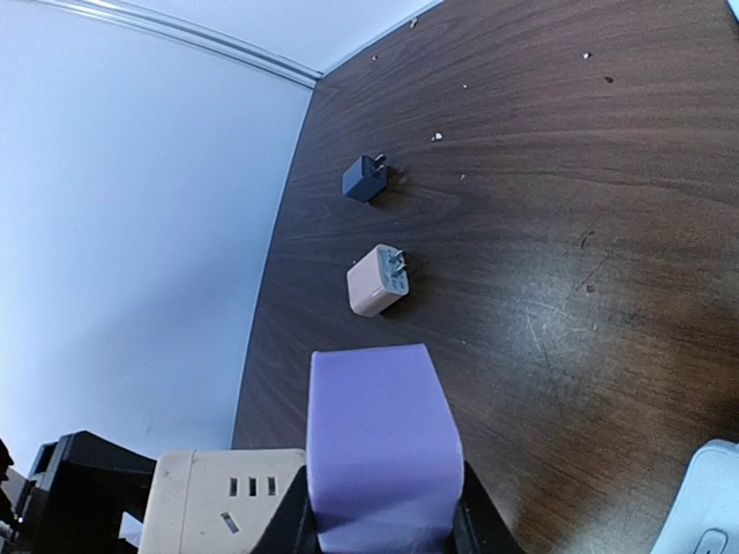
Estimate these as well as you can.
Could you tell me how far apart pixel <458, 69> and pixel <328, 529> really are? Reply in plain English. -> The straight-line distance between pixel <458, 69> and pixel <328, 529> is 33.3 cm.
I need the actual distance from pixel <94, 151> to pixel <487, 166>, not the on-screen one. Reply in plain English. -> Measured point to point, pixel <94, 151> and pixel <487, 166> are 58.6 cm apart.
Can you measure pixel <201, 287> to pixel <234, 121>? Reply in plain English. -> Between pixel <201, 287> and pixel <234, 121>, the distance is 28.9 cm.
